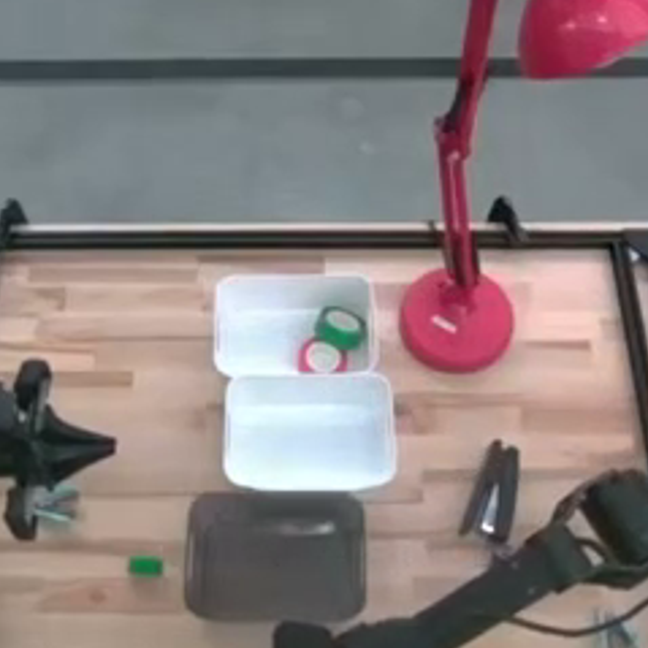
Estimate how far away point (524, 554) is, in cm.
68.8
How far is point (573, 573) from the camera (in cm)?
67.0
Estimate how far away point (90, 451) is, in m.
0.879
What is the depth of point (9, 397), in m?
0.832
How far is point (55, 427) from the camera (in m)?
0.882
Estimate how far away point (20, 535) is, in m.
0.838
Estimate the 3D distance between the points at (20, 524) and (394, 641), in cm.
36.5
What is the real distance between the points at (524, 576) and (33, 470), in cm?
47.2
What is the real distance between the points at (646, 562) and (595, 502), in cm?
6.1
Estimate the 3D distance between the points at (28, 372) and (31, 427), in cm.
5.7
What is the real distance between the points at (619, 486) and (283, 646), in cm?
37.6
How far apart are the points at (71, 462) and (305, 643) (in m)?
0.304
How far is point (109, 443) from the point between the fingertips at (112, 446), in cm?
0.4
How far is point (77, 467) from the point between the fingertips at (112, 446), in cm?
4.2
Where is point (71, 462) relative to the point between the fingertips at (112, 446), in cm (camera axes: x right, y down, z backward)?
-3.9, 1.6, 1.1
